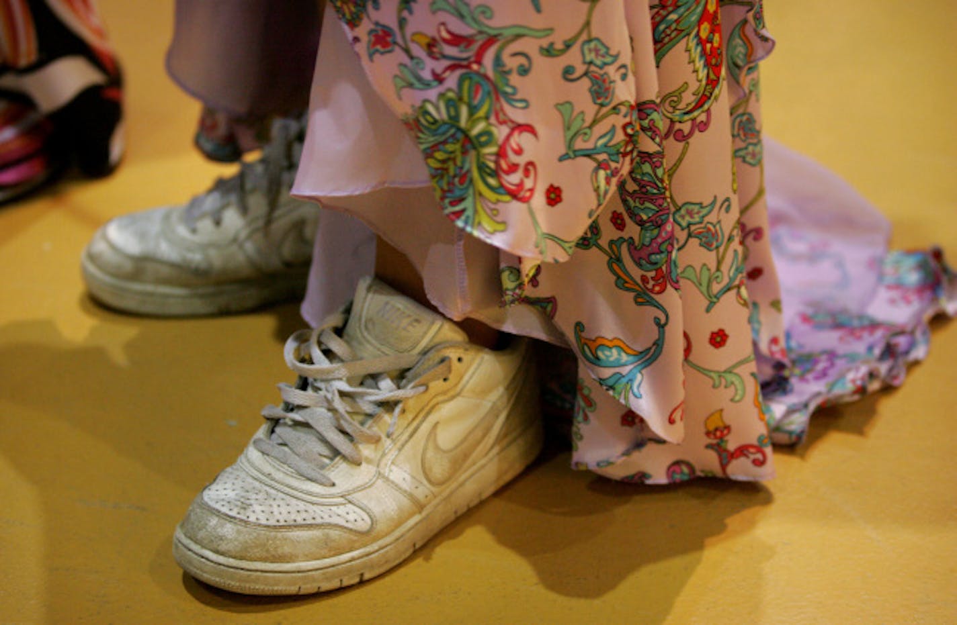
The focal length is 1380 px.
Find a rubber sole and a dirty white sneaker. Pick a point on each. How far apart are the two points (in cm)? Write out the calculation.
Rubber sole: at (374, 552), depth ~ 85.7 cm
Dirty white sneaker: at (363, 453), depth ~ 86.2 cm
Difference across the image ~ 6.1 cm
Depth difference = 86.2 - 85.7 = 0.5 cm
Distance = sqrt(difference across the image**2 + depth difference**2) = sqrt(6.1**2 + 0.5**2) = 6.1 cm
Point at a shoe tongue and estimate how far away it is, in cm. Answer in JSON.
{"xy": [393, 323], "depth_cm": 88.4}
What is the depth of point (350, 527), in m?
0.849
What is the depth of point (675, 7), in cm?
79.1
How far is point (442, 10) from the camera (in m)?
0.737
